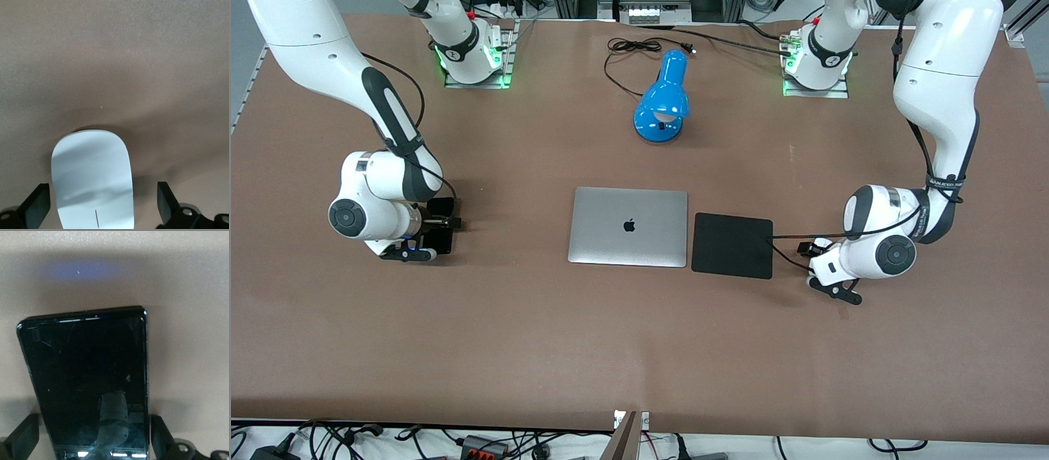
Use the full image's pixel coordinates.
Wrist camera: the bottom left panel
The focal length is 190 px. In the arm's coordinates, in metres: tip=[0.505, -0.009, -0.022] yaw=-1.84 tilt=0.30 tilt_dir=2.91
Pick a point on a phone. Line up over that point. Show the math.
Phone: at (88, 379)
Going straight down, the gripper lands at: (97, 420)
Error right in the picture ≈ -0.001 m
Error up in the picture ≈ 0.058 m
Picture right, in the arm's axes = (cos(yaw), sin(yaw)) = (cos(-1.84), sin(-1.84)) = (-0.266, -0.964)
Picture up, in the arm's axes = (-sin(yaw), cos(yaw)) = (0.964, -0.266)
Move = error right × picture right + error up × picture up = -0.001 × (-0.266, -0.964) + 0.058 × (0.964, -0.266) = (0.056, -0.014) m
Goal = tip + move = (0.505, -0.009) + (0.056, -0.014) = (0.561, -0.023) m
Distance to move = √(0.056² + (-0.014)²) = 0.058 m
Lined up before the move (within 0.02 m)? 0.058 ≥ 0.02, so no
